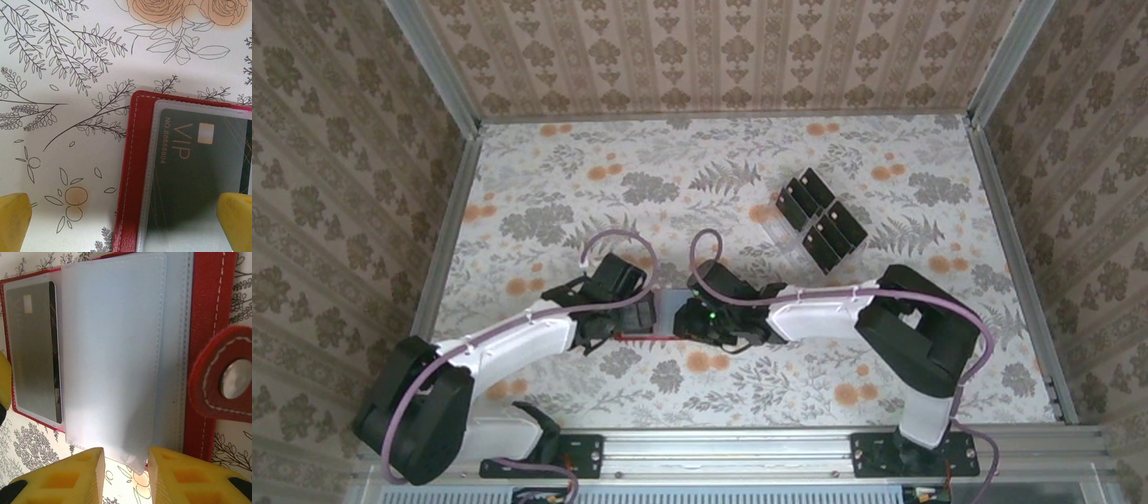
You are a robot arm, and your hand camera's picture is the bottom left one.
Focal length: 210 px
How far is the holder at (211, 314) displaced sideways from the gripper fingers, in cm?
right 3.0 cm

Before grasping the sleeved card at (33, 346), what lateral and vertical alignment move is needed, in cm?
left 6.1 cm / up 3.3 cm

depth of the holder at (211, 314)
Use cm.
roughly 7.2 cm

